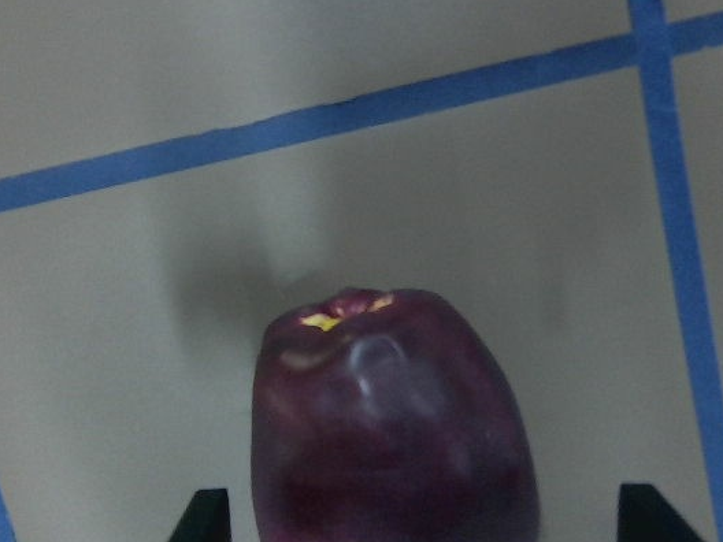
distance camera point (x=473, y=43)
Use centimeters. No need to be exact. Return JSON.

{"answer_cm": 19}

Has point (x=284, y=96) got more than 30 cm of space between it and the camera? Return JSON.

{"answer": false}

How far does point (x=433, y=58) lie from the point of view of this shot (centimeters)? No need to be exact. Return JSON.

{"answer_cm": 19}

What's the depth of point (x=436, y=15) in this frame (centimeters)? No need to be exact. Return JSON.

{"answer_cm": 19}

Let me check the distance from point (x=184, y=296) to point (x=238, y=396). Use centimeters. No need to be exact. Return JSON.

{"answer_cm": 4}

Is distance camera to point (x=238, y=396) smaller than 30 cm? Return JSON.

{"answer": true}

